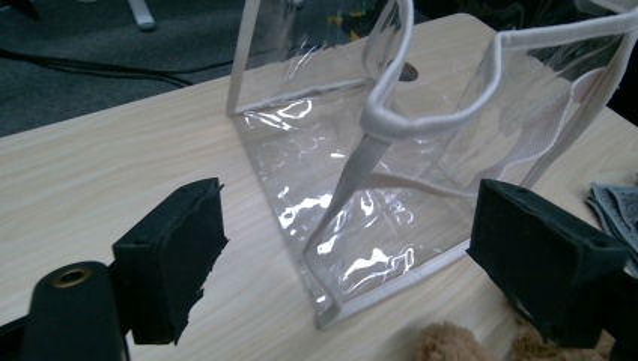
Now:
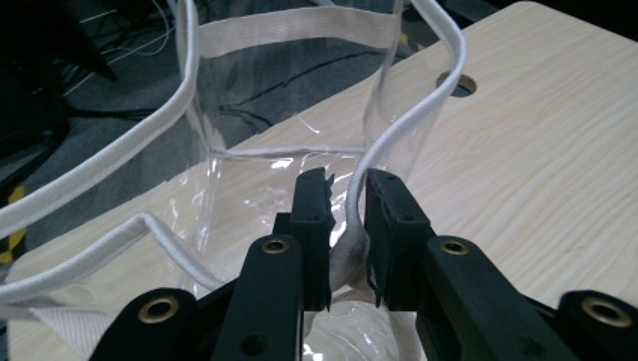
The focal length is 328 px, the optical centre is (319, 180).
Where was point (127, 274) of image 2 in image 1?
[34, 198]
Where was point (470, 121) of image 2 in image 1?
[408, 102]
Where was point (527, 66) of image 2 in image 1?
[461, 67]
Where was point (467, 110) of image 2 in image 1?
[406, 93]
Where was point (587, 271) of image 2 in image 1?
hidden
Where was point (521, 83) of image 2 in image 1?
[454, 79]
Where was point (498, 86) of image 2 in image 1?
[436, 78]
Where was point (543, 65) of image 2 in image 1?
[474, 68]
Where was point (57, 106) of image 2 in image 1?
out of view
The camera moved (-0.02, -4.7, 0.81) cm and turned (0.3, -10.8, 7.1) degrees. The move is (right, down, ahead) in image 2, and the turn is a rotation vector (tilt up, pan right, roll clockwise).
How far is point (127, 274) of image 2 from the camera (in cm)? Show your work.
In image 1: (34, 198)
Lens distortion: small
Without the rotation = (34, 198) rotated by (-0.3, 10.8, -7.1) degrees = (132, 225)
Disparity in y = 225 - 274 = -49 px
Pixels from centre = 225 - 180 = 45 px
Depth = (focal length * move down - pixels from centre * move ahead) / disparity = (328 * (-4.7) - 45 * 0.81) / (-49) = (-1541.6 - 36.45) / (-49) = -1578.05 / (-49) = 32.2 cm
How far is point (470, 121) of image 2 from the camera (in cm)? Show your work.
In image 1: (408, 102)
Lens distortion: small
Without the rotation = (408, 102) rotated by (-0.3, 10.8, -7.1) degrees = (467, 83)
Disparity in y = 83 - 121 = -38 px
Pixels from centre = 83 - 180 = -97 px
Depth = (focal length * move down - pixels from centre * move ahead) / disparity = (328 * (-4.7) - (-97) * 0.81) / (-38) = (-1541.6 - (-78.57)) / (-38) = -1463.03 / (-38) = 38.5 cm
